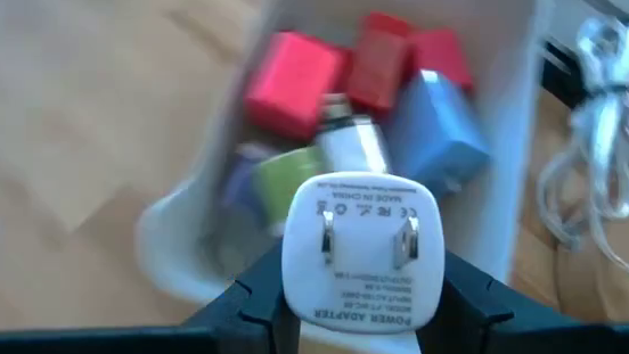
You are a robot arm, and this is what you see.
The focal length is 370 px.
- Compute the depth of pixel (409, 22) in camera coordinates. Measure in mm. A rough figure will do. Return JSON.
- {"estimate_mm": 230}
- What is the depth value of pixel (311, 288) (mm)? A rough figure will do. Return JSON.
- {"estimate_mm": 66}
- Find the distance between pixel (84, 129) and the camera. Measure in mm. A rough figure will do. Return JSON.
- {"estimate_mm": 227}
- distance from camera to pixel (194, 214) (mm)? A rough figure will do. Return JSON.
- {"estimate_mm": 175}
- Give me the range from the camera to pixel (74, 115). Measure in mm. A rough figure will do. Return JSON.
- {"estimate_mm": 229}
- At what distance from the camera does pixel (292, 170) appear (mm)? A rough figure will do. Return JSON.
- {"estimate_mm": 172}
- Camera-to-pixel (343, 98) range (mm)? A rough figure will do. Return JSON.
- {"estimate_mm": 191}
